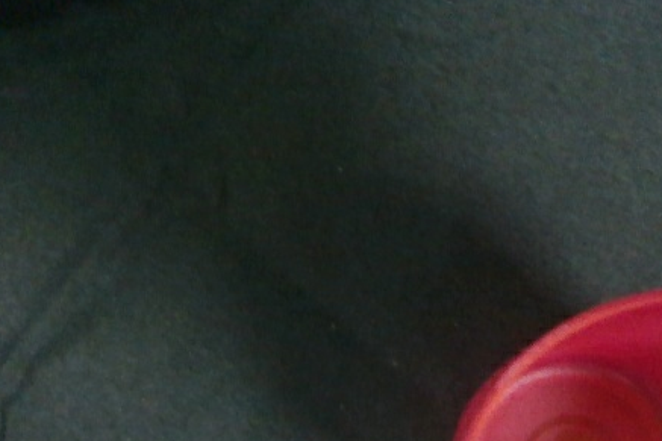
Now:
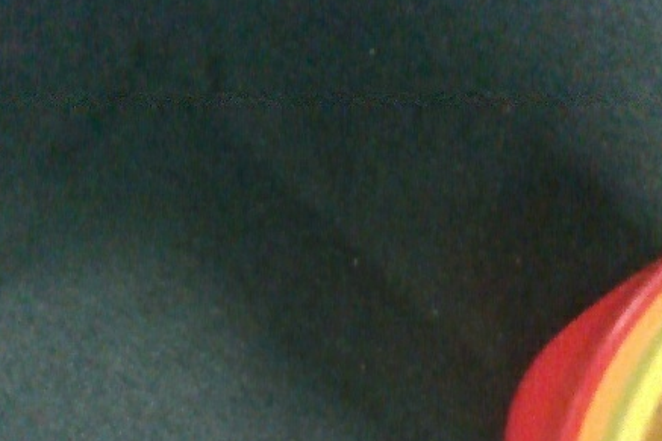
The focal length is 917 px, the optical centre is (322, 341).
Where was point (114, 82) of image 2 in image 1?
[147, 196]
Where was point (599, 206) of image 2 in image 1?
[515, 281]
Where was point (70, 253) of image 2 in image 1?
[118, 326]
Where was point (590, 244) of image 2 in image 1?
[509, 309]
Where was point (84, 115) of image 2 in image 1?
[125, 222]
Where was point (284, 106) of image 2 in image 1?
[276, 211]
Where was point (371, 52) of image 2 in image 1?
[341, 168]
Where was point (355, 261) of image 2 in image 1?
[333, 326]
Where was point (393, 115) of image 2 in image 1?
[358, 216]
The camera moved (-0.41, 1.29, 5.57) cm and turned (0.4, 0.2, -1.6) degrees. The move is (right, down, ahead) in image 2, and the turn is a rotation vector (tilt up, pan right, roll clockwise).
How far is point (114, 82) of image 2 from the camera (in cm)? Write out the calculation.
Match in image 1: (147, 196)
Lens distortion: small
With the camera's turn undone = (147, 196) rotated by (-0.4, -0.2, 1.6) degrees = (148, 198)
Parallax in y = 198 − 82 = 116 px
Pixels from centre = 198 − 341 = -143 px
Depth = (focal length × move down − pixels from centre × move ahead) ÷ parallax = (917 × 1.29 − (-143) × 5.57) ÷ 116 = (1182.93 − (-796.51)) ÷ 116 = 1979.44 ÷ 116 = 17.1 cm
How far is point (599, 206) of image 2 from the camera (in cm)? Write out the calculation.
Match in image 1: (515, 281)
Lens distortion: small
With the camera's turn undone = (515, 281) rotated by (-0.4, -0.2, 1.6) degrees = (513, 293)
Parallax in y = 293 − 206 = 87 px
Pixels from centre = 293 − 341 = -48 px
Depth = (focal length × move down − pixels from centre × move ahead) ÷ parallax = (917 × 1.29 − (-48) × 5.57) ÷ 87 = (1182.93 − (-267.36)) ÷ 87 = 1450.29 ÷ 87 = 16.7 cm
